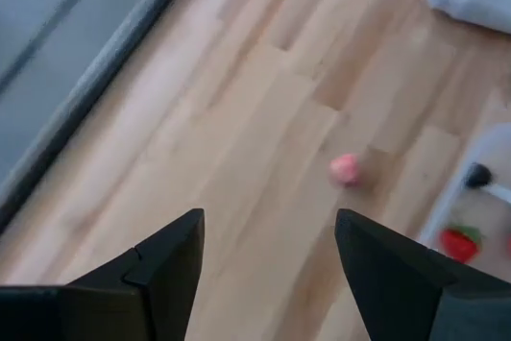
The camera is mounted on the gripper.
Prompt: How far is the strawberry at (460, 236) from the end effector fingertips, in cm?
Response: 24.4

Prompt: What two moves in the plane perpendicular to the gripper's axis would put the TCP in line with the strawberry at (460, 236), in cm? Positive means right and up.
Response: (17.7, -9.2)

